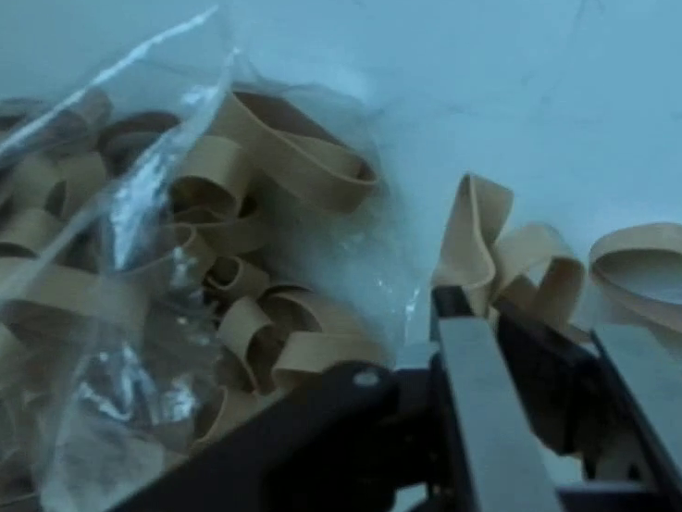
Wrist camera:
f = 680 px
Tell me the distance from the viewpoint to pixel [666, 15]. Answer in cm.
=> Pixel [666, 15] sits about 16.2 centimetres away.
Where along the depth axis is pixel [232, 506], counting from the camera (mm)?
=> The camera is 86 millimetres from pixel [232, 506].
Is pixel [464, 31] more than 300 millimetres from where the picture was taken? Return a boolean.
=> false
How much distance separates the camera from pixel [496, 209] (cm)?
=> Around 19.1 centimetres.
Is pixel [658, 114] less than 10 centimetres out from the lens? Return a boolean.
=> false
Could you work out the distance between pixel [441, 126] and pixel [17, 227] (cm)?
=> Looks like 13.3 centimetres.
